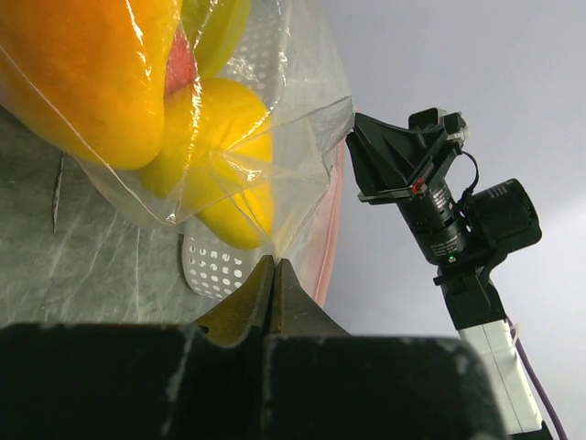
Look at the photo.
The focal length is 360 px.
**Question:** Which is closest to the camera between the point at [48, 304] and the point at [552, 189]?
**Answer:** Going with the point at [48, 304].

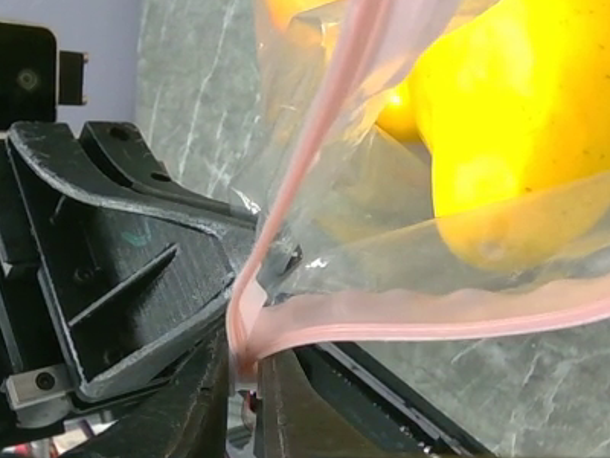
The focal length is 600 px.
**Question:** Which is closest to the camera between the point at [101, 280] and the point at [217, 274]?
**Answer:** Going with the point at [217, 274].

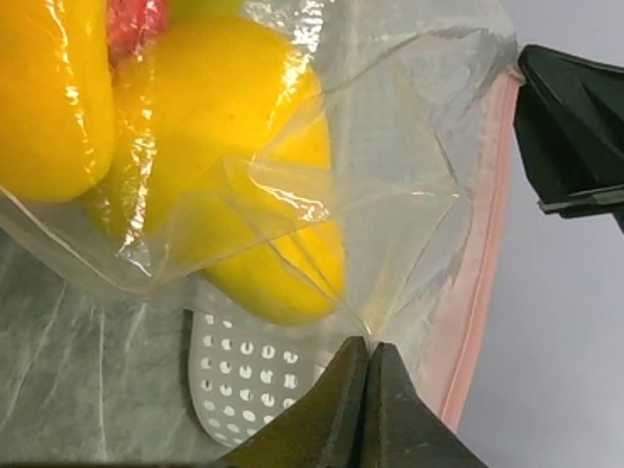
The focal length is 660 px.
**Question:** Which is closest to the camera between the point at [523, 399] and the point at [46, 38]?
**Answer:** Going with the point at [46, 38].

